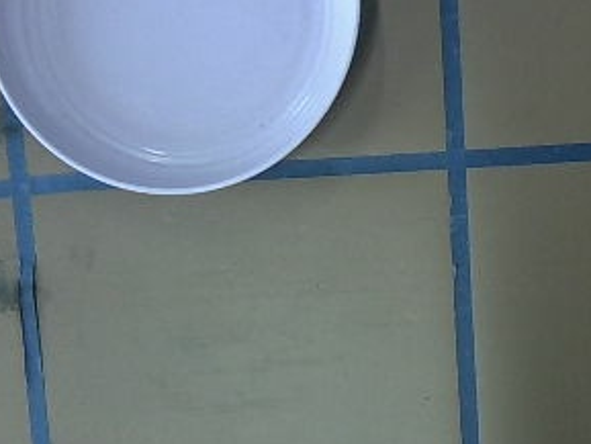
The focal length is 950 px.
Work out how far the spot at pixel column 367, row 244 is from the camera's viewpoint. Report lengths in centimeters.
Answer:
51.9
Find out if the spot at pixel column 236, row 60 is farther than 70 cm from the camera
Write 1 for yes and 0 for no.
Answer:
0
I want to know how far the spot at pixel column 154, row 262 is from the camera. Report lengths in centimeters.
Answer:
54.2
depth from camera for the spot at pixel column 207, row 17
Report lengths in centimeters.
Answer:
53.0
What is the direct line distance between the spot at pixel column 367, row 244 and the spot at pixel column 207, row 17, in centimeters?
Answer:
14.9
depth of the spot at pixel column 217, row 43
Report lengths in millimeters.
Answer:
530
